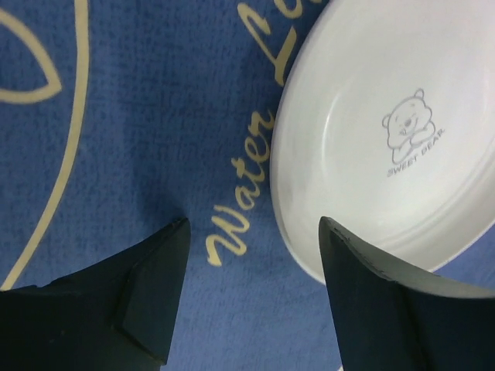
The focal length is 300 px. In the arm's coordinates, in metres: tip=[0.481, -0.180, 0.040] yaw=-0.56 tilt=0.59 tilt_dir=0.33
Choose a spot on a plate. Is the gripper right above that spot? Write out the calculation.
Plate: at (384, 148)
Spot straight below the gripper: (244, 213)
Error right in the picture ≈ 0.085 m
Error up in the picture ≈ 0.027 m
Picture right, in the arm's axes = (cos(yaw), sin(yaw)) = (cos(-0.56), sin(-0.56)) = (0.847, -0.531)
Picture up, in the arm's axes = (-sin(yaw), cos(yaw)) = (0.531, 0.847)
Move = error right × picture right + error up × picture up = 0.085 × (0.847, -0.531) + 0.027 × (0.531, 0.847) = (0.086, -0.022) m
New position = tip + move = (0.481, -0.180) + (0.086, -0.022) = (0.567, -0.202) m
Distance to move = √(0.086² + (-0.022)²) = 0.089 m
Lined up (within 0.02 m)? 0.089 ≥ 0.02, so no
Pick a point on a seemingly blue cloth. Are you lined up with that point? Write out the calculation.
Seemingly blue cloth: at (138, 103)
Spot straight below the gripper: (244, 213)
Error right in the picture ≈ -0.044 m
Error up in the picture ≈ 0.061 m
Picture right, in the arm's axes = (cos(yaw), sin(yaw)) = (cos(-0.56), sin(-0.56)) = (0.847, -0.531)
Picture up, in the arm's axes = (-sin(yaw), cos(yaw)) = (0.531, 0.847)
Move = error right × picture right + error up × picture up = -0.044 × (0.847, -0.531) + 0.061 × (0.531, 0.847) = (-0.005, 0.075) m
New position = tip + move = (0.481, -0.180) + (-0.005, 0.075) = (0.476, -0.105) m
Distance to move = √((-0.005)² + 0.075²) = 0.075 m
Lined up (within 0.02 m)? 0.075 ≥ 0.02, so no
